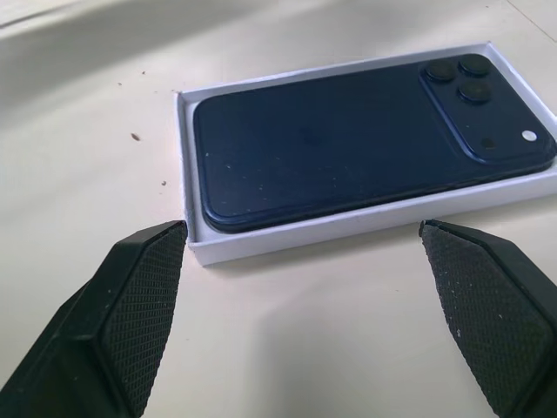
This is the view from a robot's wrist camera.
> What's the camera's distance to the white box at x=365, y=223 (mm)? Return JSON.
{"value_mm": 144}
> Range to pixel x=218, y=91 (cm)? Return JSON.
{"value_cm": 18.8}
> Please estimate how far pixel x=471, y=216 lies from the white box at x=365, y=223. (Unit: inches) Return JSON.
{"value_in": 2.0}
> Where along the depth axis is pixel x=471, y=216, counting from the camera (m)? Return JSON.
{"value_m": 0.153}
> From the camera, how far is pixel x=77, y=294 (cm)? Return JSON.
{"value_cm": 6.3}
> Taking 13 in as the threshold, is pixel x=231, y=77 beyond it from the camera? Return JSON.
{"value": false}
